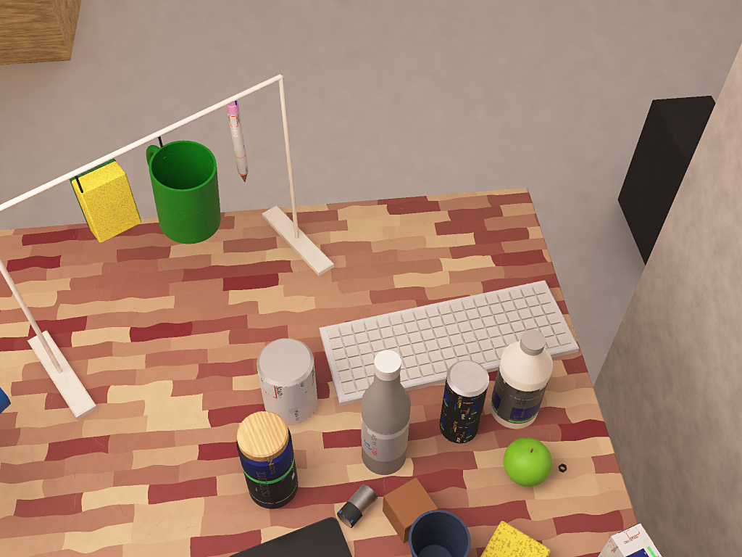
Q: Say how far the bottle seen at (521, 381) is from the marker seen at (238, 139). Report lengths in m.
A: 0.486 m
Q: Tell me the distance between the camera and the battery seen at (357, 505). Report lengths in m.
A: 1.012 m
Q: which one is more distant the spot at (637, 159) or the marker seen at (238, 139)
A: the spot at (637, 159)
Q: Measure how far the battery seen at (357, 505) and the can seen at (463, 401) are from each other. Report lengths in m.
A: 0.187 m
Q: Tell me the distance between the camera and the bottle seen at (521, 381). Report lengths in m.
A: 1.015 m
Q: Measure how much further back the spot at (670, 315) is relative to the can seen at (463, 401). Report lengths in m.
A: 0.538 m
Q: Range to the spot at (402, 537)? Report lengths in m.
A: 0.998 m
